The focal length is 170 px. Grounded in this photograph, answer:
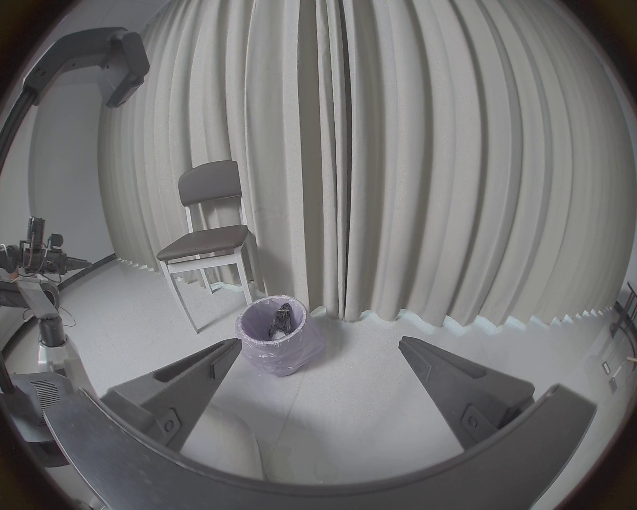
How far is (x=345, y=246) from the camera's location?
651 mm

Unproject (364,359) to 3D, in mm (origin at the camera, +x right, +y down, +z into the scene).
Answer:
(189, 419, 625)

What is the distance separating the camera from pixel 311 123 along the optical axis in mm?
521

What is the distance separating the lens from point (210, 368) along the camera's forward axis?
0.06 m

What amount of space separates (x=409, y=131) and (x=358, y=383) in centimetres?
89.4

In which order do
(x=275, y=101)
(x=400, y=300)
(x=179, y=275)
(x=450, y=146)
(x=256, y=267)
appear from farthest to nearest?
(x=179, y=275)
(x=256, y=267)
(x=400, y=300)
(x=275, y=101)
(x=450, y=146)

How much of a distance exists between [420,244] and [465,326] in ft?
1.71

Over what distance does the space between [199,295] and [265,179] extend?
0.90 m

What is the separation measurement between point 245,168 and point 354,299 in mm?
799

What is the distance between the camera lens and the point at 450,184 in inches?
19.57

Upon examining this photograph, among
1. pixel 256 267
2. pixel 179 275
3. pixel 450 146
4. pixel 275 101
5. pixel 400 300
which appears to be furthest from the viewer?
pixel 179 275

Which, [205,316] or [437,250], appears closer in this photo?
[437,250]

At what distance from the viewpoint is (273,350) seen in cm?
44.1

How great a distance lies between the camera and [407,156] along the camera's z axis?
0.49m

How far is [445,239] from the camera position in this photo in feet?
1.87

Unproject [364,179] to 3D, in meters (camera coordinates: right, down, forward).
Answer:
(0.156, -0.259, 0.540)

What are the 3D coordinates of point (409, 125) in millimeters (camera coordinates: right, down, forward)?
(305, -437, 445)

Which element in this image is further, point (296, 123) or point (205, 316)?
point (205, 316)

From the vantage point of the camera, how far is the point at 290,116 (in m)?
0.54

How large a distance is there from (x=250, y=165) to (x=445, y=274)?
90.5 cm

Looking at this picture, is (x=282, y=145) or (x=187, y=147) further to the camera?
(x=187, y=147)

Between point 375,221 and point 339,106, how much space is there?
44.1cm

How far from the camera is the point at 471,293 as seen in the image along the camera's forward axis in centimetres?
59.6
